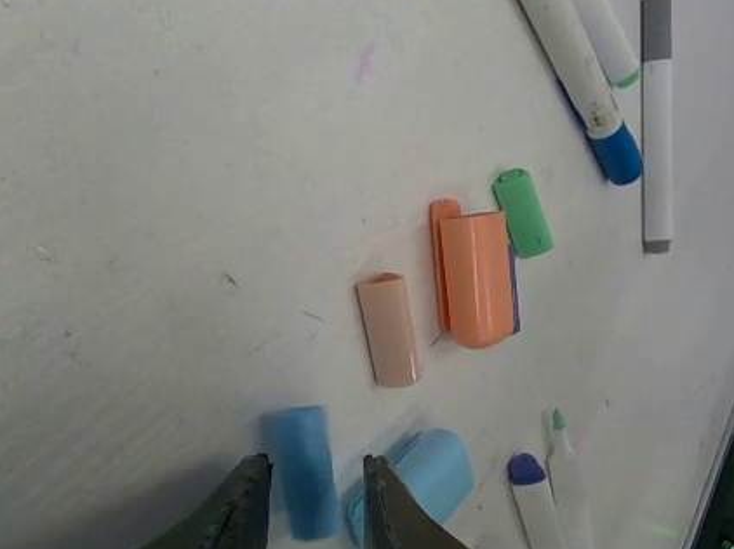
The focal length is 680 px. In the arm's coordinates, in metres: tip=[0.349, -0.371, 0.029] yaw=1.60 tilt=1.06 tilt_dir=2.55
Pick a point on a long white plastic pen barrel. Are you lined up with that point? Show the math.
Long white plastic pen barrel: at (656, 6)
Where the gripper would land if it went straight down: (276, 451)
Offset right in the picture ≈ 0.232 m
Offset up in the picture ≈ 0.177 m
Picture right, in the arm's axes = (cos(yaw), sin(yaw)) = (cos(1.60), sin(1.60)) = (-0.029, 1.000)
Picture up, in the arm's axes = (-sin(yaw), cos(yaw)) = (-1.000, -0.029)
Move = offset right * picture right + offset up * picture up = 0.232 * (-0.029, 1.000) + 0.177 * (-1.000, -0.029) = (-0.184, 0.227) m
New position = tip + move = (0.349, -0.371) + (-0.184, 0.227) = (0.165, -0.144) m
Distance to move = sqrt((-0.184)^2 + 0.227^2) = 0.292 m
Lined up (within 0.02 m)? 0.292 >= 0.02, so no
